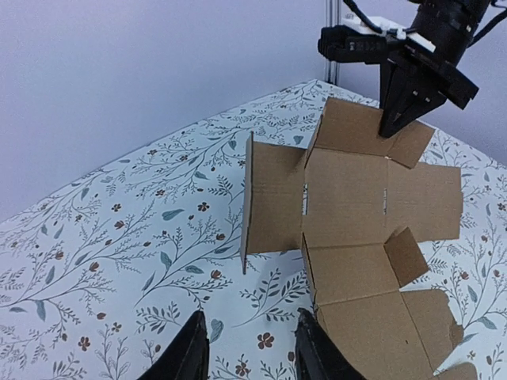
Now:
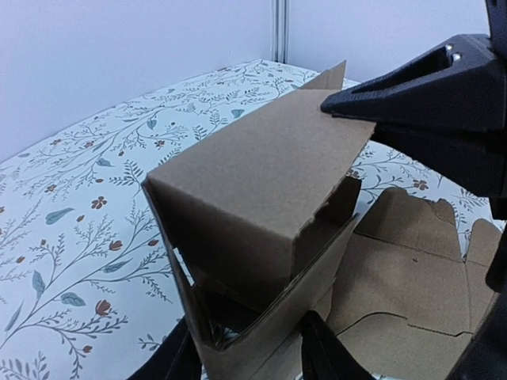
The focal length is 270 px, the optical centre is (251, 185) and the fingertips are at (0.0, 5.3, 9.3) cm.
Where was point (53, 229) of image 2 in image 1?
[171, 224]
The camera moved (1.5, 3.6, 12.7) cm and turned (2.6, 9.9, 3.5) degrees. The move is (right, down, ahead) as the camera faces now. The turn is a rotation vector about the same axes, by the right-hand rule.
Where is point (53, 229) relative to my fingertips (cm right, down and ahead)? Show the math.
Match in image 1: (171, 224)
Lens distortion: too large to triangulate
Depth by eye ~ 19.6 cm
Right of the camera ~ -17.8 cm
Down from the camera ~ 4.0 cm
Offset = (right, down, depth) - fingertips = (-17.8, 4.0, 19.6) - (0.0, 5.3, 9.3) = (-17.8, -1.3, 10.3) cm
Would closing now pinch that exact spot? no
